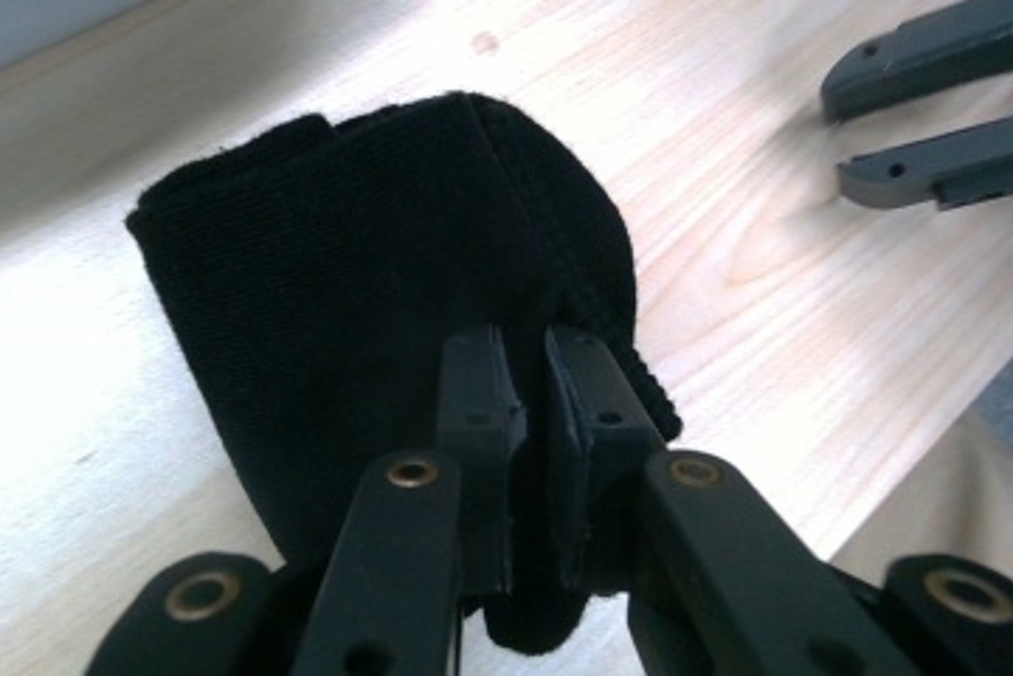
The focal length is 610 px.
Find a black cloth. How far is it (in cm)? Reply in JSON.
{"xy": [389, 229], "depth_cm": 9.9}
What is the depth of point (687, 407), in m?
0.15
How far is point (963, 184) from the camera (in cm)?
13.7
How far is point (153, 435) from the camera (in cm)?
11.7
